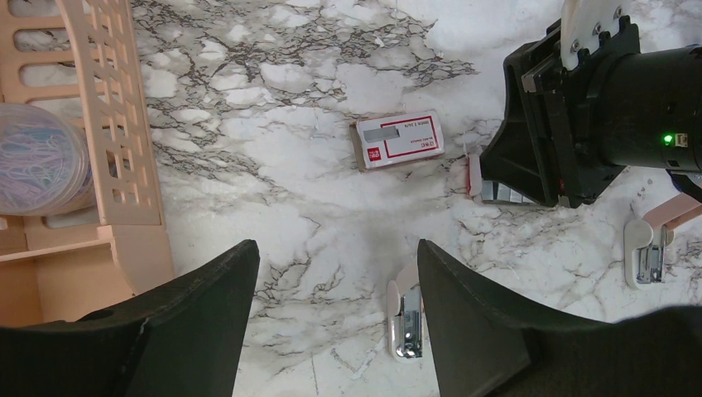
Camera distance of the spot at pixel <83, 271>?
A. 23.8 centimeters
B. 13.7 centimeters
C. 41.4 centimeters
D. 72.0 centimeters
A. 23.8 centimeters
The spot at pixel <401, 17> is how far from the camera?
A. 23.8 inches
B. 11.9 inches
B. 11.9 inches
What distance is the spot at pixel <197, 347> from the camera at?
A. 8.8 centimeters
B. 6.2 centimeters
A. 8.8 centimeters
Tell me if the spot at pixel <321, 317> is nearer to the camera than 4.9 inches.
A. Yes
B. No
B. No
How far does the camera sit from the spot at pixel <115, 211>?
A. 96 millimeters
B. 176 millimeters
B. 176 millimeters
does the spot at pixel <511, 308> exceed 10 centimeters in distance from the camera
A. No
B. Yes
A. No
